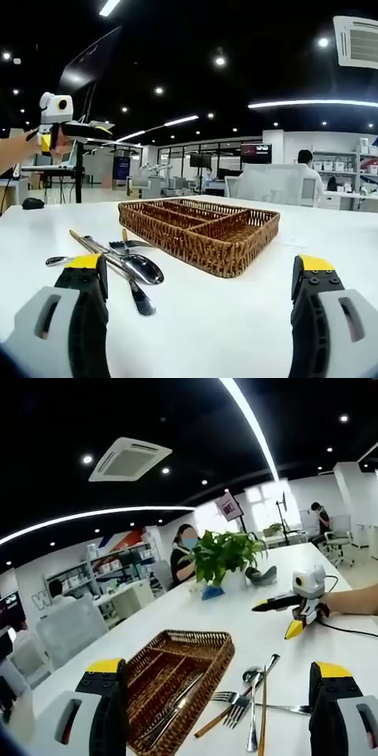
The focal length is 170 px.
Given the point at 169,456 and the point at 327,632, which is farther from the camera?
the point at 169,456

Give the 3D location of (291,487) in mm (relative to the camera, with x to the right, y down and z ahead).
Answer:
(2870, -2476, 3811)

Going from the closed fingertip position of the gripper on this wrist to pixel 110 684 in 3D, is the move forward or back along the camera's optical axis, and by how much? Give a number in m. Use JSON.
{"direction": "back", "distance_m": 0.051}

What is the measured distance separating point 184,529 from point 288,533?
2037 mm

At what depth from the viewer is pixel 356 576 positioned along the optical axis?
1498mm

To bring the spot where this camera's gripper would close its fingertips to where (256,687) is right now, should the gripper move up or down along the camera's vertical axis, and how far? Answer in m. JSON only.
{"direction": "down", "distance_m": 0.162}

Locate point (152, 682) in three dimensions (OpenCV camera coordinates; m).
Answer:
(-0.105, 0.280, 0.334)

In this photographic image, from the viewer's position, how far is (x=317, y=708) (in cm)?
3.8

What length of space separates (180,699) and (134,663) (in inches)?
7.75

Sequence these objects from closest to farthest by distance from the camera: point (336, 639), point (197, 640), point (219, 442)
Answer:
point (336, 639)
point (197, 640)
point (219, 442)

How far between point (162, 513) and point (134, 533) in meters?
1.142

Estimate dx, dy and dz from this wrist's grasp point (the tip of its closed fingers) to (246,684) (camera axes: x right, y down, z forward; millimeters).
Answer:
(85, 170, 135)

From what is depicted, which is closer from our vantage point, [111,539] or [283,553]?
[283,553]

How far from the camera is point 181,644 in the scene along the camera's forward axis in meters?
0.477

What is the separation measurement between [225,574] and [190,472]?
3.261m

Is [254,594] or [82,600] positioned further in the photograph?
[82,600]

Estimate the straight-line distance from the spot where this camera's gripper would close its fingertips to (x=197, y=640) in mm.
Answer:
365

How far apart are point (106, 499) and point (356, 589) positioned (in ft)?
12.673

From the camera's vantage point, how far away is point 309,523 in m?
3.602

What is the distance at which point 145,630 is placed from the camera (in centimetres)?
70.3

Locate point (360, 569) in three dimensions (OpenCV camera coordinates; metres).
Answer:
(2.754, -0.058, 1.627)

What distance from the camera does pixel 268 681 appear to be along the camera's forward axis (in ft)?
0.775

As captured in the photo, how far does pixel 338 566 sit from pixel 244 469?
3143 millimetres

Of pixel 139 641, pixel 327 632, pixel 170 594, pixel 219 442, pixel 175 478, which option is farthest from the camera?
pixel 175 478

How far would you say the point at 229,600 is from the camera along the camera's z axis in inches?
27.96

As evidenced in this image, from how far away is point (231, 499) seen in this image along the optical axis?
1.864 meters

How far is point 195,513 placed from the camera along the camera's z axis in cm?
554.2
